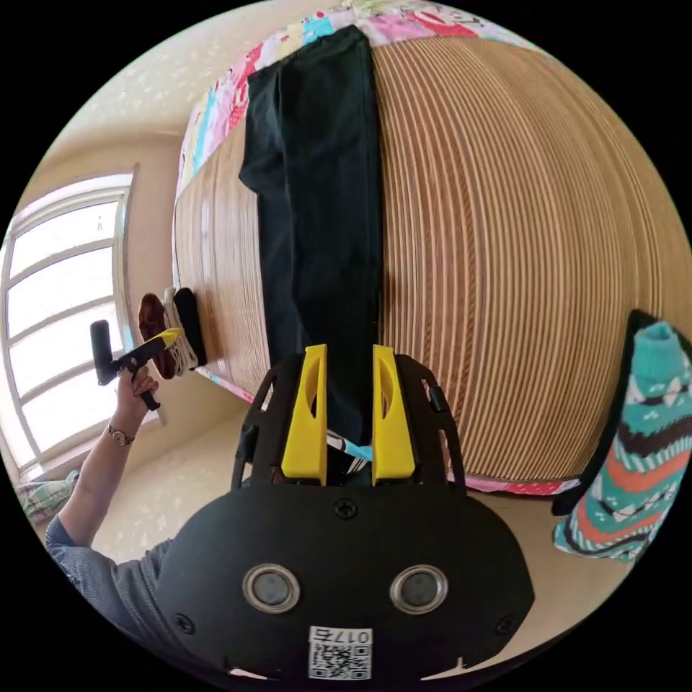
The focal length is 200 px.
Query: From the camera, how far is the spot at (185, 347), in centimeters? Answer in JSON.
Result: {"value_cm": 37.5}
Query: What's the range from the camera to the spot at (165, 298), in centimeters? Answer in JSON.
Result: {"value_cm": 32.6}
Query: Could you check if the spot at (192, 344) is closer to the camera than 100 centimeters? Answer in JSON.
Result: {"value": true}
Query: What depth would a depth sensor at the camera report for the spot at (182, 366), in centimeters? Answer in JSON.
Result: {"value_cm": 37.4}
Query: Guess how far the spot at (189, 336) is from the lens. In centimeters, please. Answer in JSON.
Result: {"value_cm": 38.3}
